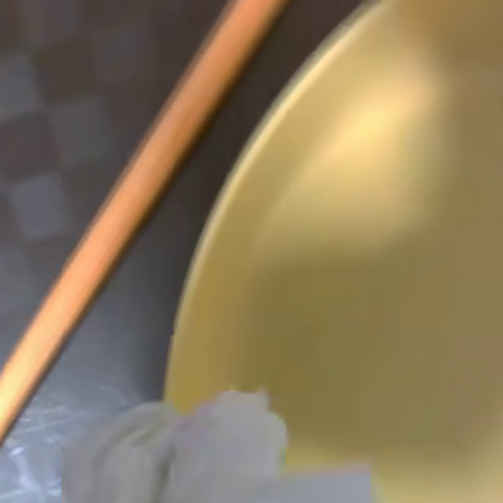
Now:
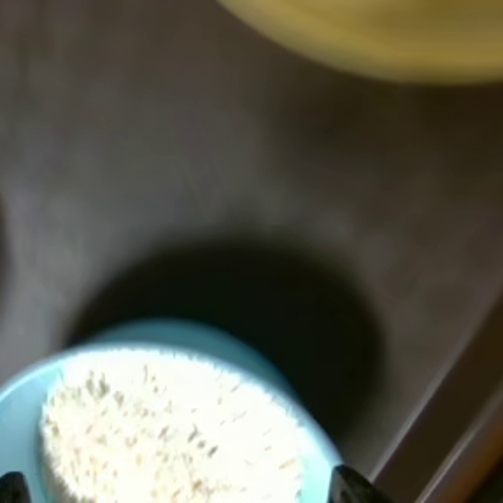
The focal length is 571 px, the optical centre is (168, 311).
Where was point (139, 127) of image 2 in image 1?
out of view
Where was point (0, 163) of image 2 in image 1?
out of view
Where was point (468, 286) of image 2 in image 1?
out of view
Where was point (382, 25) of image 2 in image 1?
out of view
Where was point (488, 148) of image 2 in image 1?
out of view
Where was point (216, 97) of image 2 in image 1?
out of view
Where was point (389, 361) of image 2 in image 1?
out of view
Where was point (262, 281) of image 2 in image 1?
out of view
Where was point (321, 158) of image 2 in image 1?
out of view
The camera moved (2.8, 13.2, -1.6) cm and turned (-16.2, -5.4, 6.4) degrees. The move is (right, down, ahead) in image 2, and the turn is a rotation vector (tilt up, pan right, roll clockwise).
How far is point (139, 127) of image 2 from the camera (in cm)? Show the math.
Match in image 1: out of view, so can't triangulate
Estimated depth: about 17.3 cm
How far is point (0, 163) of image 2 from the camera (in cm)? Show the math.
Match in image 1: out of view, so can't triangulate
Estimated depth: about 18.4 cm
